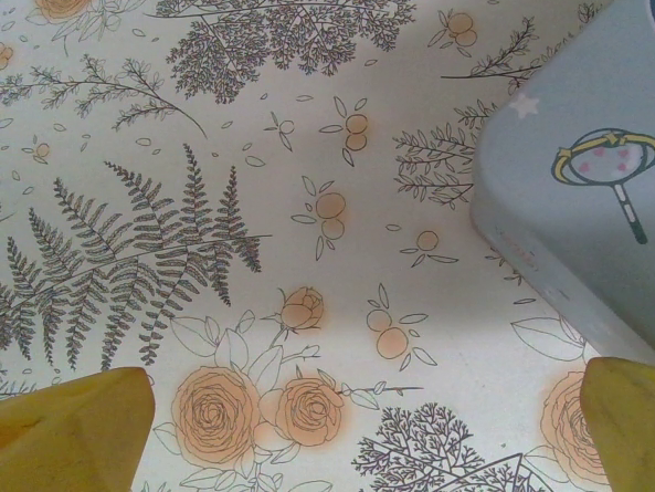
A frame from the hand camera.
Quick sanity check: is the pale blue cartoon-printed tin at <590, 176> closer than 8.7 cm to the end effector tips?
Yes.
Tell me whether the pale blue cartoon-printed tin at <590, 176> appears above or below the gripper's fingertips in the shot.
Above.
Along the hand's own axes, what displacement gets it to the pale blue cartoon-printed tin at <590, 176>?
Right: 4.8 cm / up: 4.1 cm / forward: 1.9 cm.
